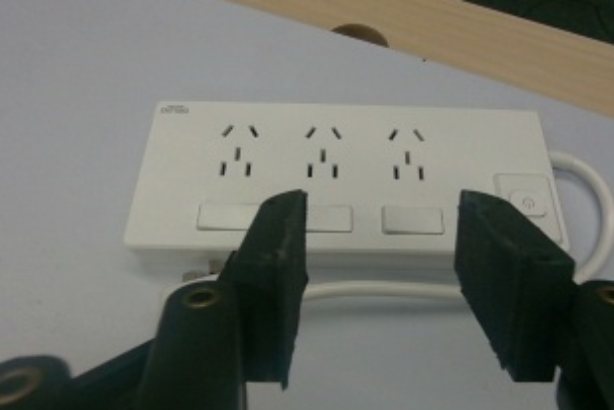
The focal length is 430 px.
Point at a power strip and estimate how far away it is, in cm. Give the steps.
Location: (382, 162)
Edges: (139, 178), (554, 192)
Size in the image = √((554 - 139)² + (192 - 178)²) = 415 px
Actual size ≈ 21.0 cm
Depth = focal length · actual size / size in the image = 430 · 21.0 / 415 = 21.8 cm
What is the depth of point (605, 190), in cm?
24.0
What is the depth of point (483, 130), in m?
0.24
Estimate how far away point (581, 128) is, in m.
0.27
